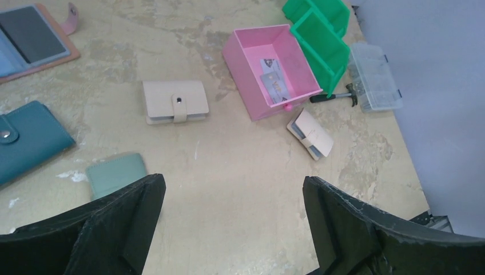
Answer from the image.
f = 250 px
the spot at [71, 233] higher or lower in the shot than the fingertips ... lower
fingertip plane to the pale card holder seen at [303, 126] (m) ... 0.292
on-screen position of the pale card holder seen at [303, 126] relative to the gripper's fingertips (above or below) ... above
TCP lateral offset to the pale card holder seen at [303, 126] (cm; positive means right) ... +13.2
